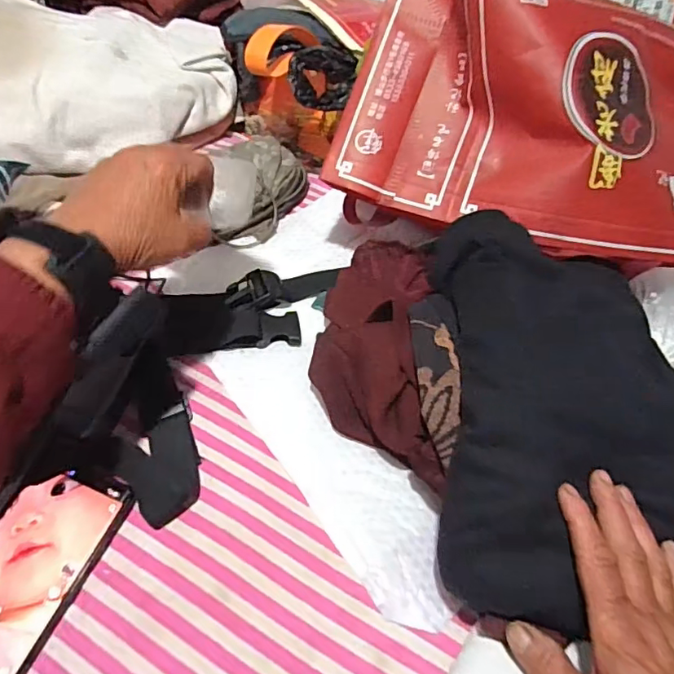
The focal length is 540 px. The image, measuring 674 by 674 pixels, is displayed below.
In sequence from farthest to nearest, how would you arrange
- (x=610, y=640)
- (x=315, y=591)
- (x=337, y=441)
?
(x=337, y=441)
(x=315, y=591)
(x=610, y=640)

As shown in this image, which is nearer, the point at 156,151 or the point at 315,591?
the point at 156,151

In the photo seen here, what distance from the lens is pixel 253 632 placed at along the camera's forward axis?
1.239ft

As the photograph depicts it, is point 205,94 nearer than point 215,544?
No

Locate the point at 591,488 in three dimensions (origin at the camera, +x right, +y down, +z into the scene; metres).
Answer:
(0.162, 0.094, 0.358)

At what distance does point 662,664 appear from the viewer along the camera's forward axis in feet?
0.977

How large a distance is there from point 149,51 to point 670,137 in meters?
0.615

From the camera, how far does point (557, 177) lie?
1.439 feet

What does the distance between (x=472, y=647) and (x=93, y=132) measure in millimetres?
606

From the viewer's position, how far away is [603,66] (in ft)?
1.387

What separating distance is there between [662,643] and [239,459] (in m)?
0.290

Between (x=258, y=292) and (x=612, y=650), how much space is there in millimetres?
369

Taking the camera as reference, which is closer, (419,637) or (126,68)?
(419,637)

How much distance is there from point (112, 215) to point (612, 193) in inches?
15.06

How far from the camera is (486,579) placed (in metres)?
0.344

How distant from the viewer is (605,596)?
0.313 metres

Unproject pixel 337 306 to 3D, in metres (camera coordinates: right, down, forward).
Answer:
(0.000, -0.030, 0.505)

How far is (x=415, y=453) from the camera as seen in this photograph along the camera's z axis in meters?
0.405

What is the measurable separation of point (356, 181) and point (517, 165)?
14.6 centimetres

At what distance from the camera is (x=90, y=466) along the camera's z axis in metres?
0.410

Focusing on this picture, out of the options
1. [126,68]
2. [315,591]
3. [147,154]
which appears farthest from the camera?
[126,68]

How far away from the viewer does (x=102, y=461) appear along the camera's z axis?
0.414 metres

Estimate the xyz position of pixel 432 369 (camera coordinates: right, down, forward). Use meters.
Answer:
(0.068, 0.021, 0.387)
